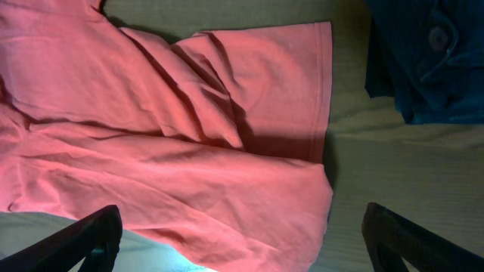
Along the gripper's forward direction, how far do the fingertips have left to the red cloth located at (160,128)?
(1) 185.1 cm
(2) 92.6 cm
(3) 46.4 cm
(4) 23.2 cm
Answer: 4
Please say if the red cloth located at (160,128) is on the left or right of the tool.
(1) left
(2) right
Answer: 1
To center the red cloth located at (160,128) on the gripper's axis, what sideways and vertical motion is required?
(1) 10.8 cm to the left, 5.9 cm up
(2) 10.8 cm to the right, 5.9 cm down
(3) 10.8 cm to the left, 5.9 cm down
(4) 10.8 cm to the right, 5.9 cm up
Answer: 3
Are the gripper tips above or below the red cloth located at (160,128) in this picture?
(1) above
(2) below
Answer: 2
